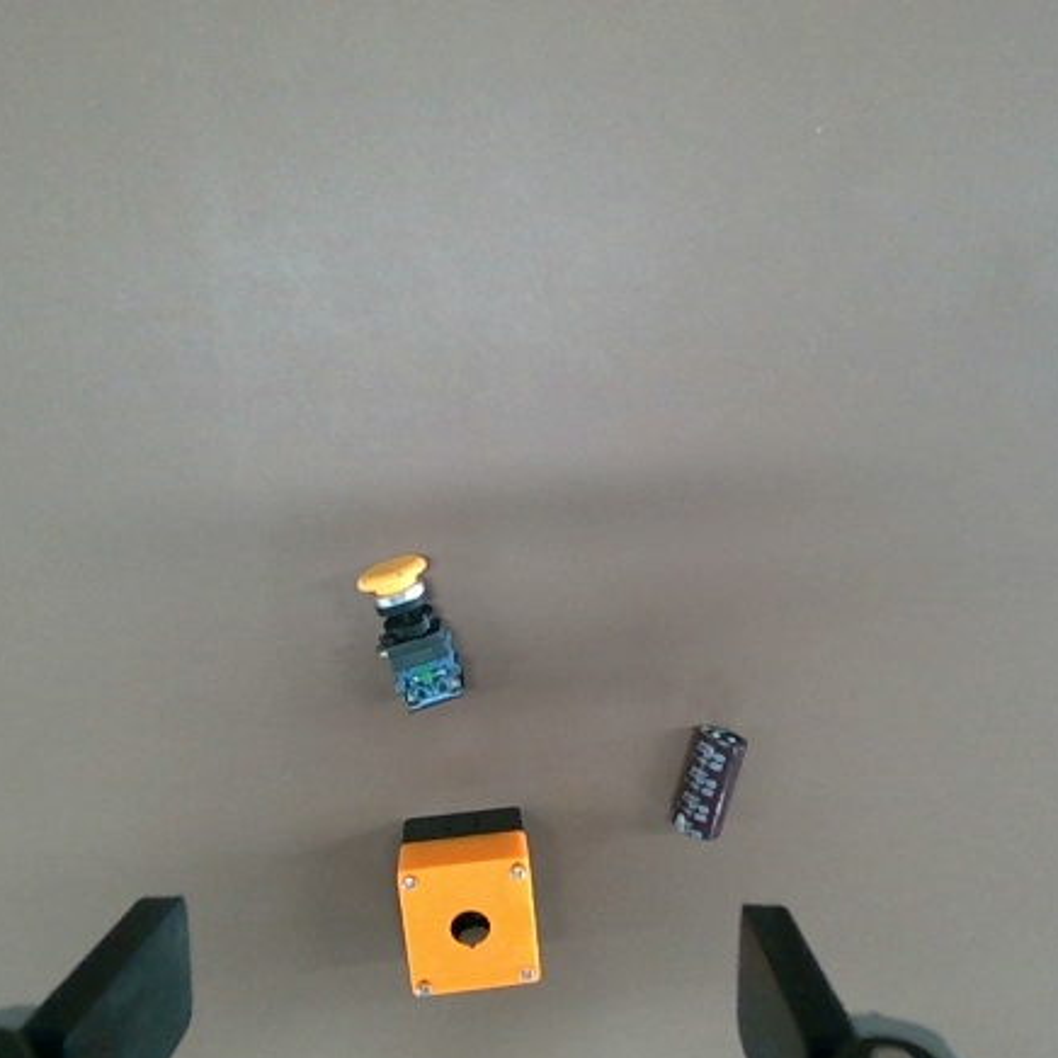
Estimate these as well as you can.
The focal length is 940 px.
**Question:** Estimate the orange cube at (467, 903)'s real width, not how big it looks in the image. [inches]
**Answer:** About 2.9 in

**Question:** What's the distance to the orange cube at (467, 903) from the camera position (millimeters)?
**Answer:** About 510 mm

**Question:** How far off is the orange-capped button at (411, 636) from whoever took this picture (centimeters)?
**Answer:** About 51.2 cm

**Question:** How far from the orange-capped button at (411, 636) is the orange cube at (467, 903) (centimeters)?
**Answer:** About 14.8 cm

